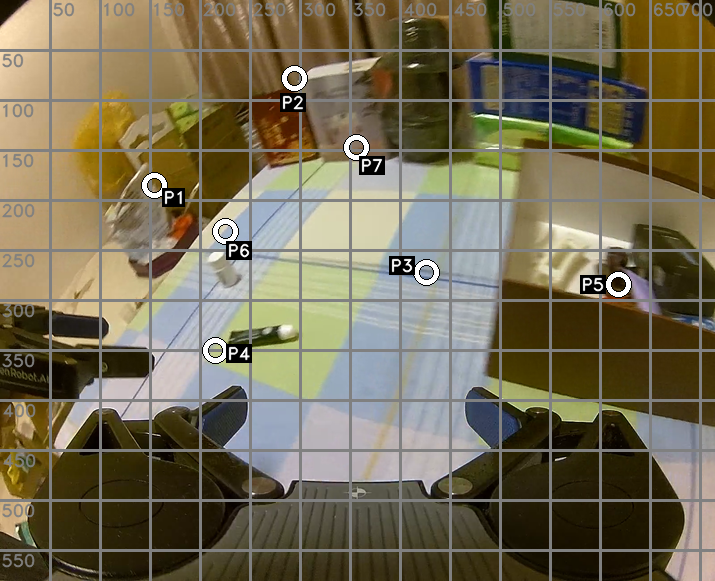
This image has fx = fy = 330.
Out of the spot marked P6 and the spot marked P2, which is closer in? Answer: The spot marked P6, by the look of it.
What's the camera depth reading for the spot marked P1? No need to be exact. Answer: The camera is 39 in from the spot marked P1.
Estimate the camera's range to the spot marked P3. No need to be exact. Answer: Approximately 15 in.
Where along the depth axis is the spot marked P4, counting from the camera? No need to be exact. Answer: 14 in or so.
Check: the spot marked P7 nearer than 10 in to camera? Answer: No
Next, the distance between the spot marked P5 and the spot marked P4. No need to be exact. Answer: Roughly 18 in.
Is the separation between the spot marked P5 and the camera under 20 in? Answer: Yes
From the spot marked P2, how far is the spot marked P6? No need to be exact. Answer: The distance is about 50 in.
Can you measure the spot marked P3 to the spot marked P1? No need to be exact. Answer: About 44 in.
